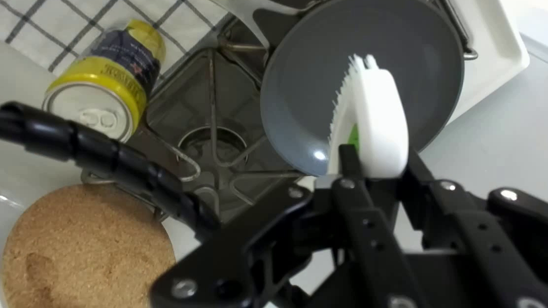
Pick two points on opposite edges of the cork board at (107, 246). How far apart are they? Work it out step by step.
True size ~ 17.1 cm
Endpoints: (5, 246), (171, 246)
Apparent size = 171 - 5 = 166 px
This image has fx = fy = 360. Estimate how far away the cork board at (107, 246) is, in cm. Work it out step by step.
Depth = focal length * true size / apparent size = 360 * 17.1 / 166 = 37.1 cm
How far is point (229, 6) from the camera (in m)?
0.26
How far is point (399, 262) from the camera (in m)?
0.08
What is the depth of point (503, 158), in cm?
47.8
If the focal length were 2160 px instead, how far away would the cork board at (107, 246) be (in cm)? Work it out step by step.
Depth = focal length * true size / apparent size = 2160 * 17.1 / 166 = 222.5 cm
